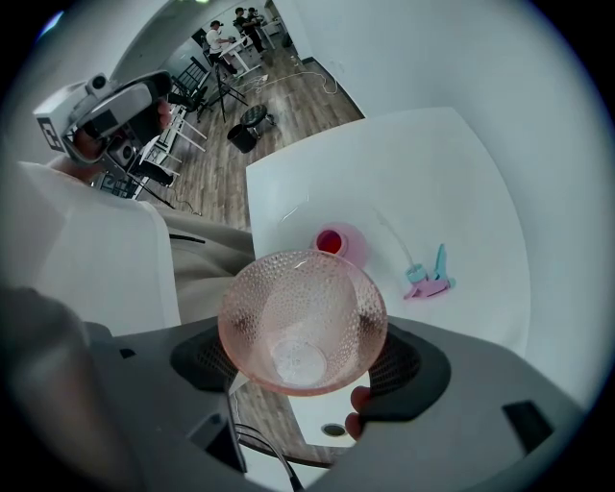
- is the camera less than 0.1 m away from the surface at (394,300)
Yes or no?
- No.
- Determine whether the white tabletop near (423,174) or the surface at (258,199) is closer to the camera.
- The white tabletop near (423,174).
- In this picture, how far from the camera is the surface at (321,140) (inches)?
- 12.3 in.
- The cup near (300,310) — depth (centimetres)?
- 7.4 cm.
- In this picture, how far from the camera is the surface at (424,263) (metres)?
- 0.216 m.
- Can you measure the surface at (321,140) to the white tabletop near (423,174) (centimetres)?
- 23.9 cm.
